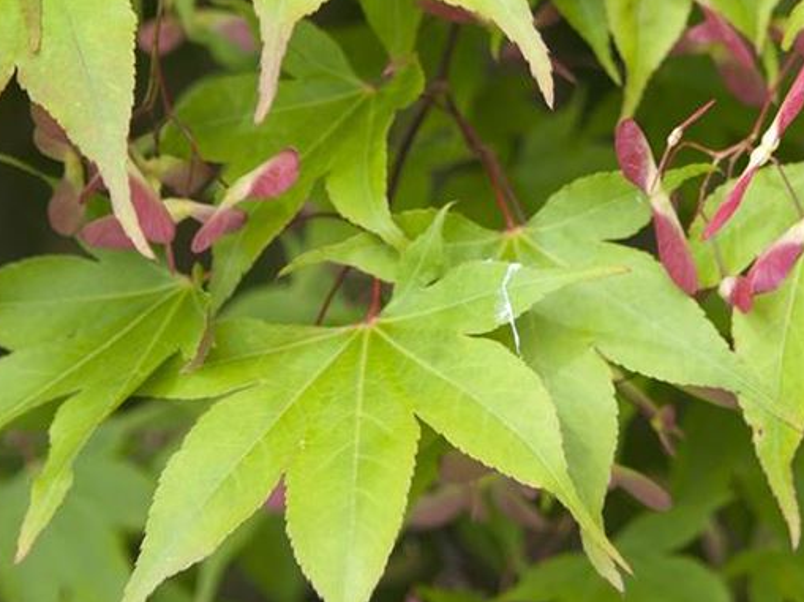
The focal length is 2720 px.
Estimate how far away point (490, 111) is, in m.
0.519
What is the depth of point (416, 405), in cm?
36.2
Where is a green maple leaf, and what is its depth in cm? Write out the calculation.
Location: (357, 435)
Edges: (144, 539), (585, 274)
Apparent size = sqrt((585 - 144)**2 + (539 - 274)**2) = 514 px
Physical size ~ 6.8 cm
Distance = focal length * physical size / apparent size = 2720 * 6.8 / 514 = 36.0 cm
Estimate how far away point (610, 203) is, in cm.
38.8
